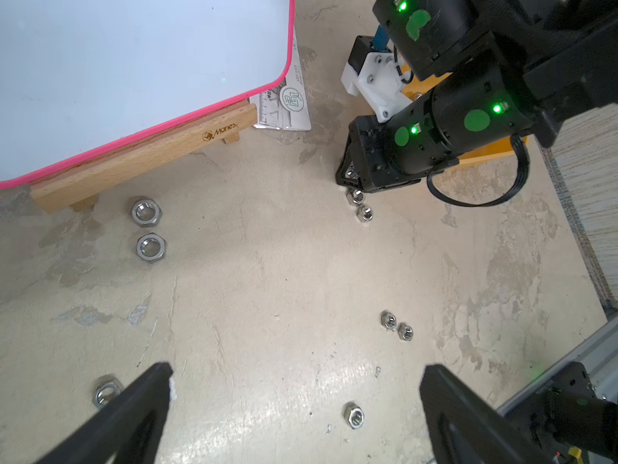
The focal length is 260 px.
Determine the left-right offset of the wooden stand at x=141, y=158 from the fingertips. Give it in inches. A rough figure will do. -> 5 in to the left
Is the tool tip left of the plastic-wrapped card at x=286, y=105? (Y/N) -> N
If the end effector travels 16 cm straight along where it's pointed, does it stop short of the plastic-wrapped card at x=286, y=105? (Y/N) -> Y
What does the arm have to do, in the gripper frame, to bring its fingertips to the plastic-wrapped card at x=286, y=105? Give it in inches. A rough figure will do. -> 1 in to the left, 3 in up, 12 in forward
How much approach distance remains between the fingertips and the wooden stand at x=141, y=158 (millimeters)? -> ~150 mm
